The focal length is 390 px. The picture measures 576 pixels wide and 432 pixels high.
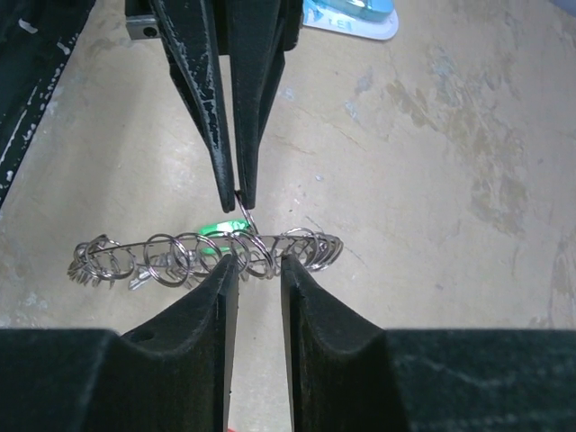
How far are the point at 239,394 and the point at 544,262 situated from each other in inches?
14.49

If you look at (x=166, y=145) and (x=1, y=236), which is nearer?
(x=1, y=236)

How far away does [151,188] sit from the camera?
0.966ft

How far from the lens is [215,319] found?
3.53 inches

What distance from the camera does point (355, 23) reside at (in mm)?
423

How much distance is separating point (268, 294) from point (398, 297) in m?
0.125

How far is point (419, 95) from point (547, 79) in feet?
0.776

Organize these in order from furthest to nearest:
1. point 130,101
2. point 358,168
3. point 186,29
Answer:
point 358,168 → point 130,101 → point 186,29

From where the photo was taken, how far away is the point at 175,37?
0.411 ft

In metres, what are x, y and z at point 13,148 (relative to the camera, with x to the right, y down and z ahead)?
(-0.192, -0.047, 0.260)

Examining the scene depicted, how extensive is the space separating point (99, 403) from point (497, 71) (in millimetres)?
582

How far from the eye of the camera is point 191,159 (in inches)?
12.32

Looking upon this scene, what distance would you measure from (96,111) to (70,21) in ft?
0.258

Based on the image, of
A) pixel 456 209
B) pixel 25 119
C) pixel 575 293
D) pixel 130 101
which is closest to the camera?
pixel 25 119

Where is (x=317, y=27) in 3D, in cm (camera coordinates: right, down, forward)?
(2.9, -19.2, 40.3)

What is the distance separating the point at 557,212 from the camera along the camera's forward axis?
0.479 meters

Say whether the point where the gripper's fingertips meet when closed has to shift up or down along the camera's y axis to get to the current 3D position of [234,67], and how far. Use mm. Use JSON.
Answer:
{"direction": "up", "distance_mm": 68}

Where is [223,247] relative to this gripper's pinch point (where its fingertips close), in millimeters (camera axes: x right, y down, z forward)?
(-15, -5, 6)

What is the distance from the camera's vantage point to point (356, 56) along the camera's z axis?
1.363 feet

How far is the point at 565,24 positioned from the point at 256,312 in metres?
0.634

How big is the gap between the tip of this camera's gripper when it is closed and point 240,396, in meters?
0.176

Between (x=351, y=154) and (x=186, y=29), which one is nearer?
(x=186, y=29)

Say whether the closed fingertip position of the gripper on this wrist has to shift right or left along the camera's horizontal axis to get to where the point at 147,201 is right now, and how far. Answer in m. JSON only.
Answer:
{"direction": "left", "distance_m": 0.096}

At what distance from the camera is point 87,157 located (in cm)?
28.1

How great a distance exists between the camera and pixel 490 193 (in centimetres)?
44.1

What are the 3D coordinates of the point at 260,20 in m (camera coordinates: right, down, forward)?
(-0.009, -0.064, 0.128)

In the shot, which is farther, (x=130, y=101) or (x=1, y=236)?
(x=130, y=101)
